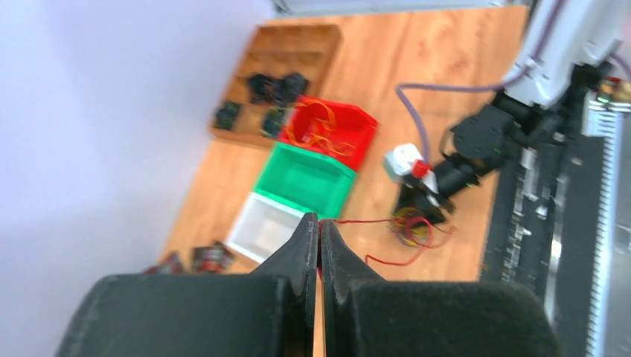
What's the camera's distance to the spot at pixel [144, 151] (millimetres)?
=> 723 millimeters
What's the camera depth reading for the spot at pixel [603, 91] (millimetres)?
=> 569 millimeters
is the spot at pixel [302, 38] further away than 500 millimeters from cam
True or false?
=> True
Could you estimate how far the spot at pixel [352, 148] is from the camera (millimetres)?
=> 713 millimeters
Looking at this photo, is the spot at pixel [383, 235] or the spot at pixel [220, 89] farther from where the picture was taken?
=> The spot at pixel [220, 89]
